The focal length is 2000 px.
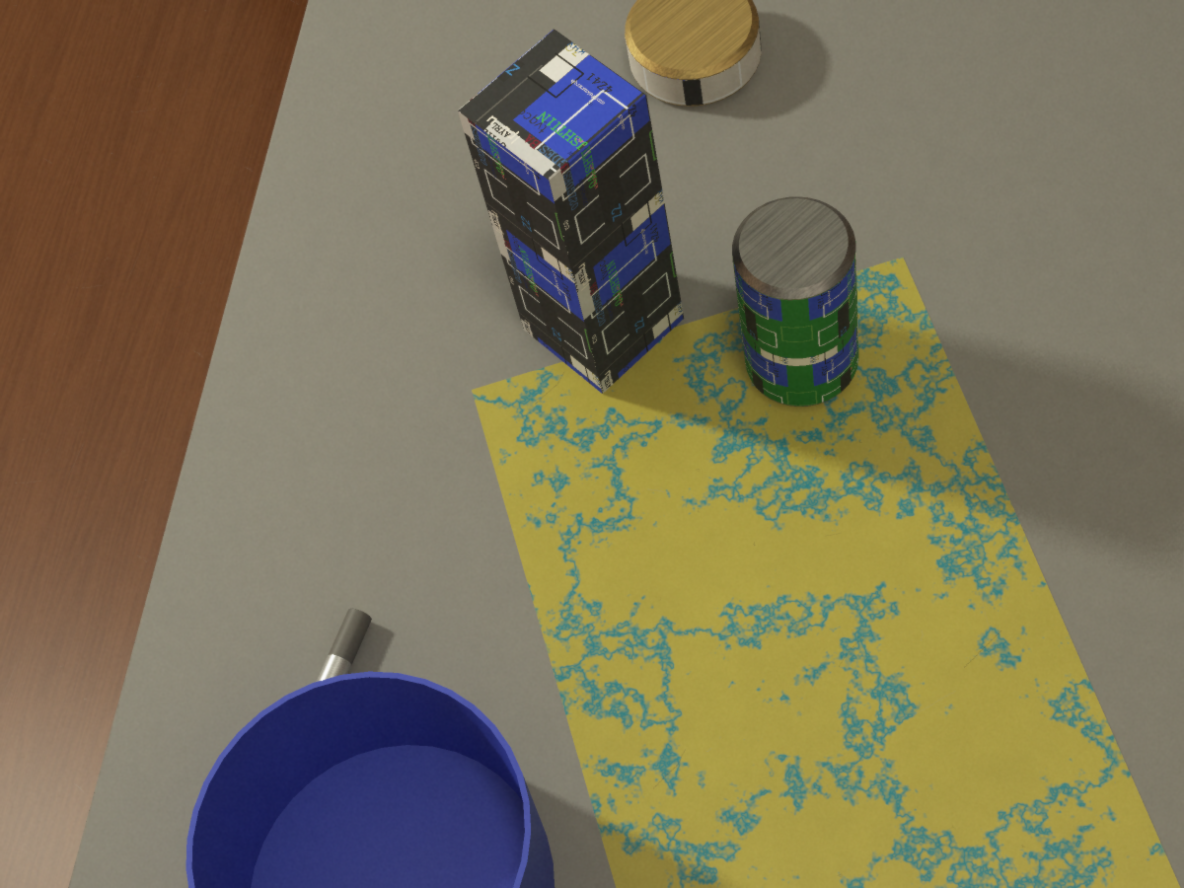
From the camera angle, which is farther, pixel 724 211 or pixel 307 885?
pixel 724 211

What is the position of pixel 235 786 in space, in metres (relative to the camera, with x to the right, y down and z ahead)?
(-0.181, 0.174, 1.013)

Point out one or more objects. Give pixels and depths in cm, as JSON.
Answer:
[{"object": "box", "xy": [576, 207], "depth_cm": 102.6}, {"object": "battery", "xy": [345, 644], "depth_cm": 110.3}]

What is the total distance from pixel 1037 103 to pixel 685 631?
41.1 cm

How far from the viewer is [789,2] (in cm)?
130.0

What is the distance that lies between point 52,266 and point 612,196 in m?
1.511

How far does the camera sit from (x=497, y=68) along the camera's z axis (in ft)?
4.282

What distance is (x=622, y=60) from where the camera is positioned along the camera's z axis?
4.247ft

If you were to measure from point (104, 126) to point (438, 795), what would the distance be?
1.636m

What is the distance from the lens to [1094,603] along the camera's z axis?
1.073m

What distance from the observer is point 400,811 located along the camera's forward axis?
1.063 m

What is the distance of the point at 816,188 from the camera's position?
1226 millimetres

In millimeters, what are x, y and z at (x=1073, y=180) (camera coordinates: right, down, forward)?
(291, -159, 1205)

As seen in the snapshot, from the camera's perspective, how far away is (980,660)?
1.065m

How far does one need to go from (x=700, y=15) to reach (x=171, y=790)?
573 millimetres

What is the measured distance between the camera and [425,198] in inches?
49.67

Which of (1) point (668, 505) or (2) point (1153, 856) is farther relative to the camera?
(1) point (668, 505)

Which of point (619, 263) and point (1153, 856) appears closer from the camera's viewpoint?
point (1153, 856)
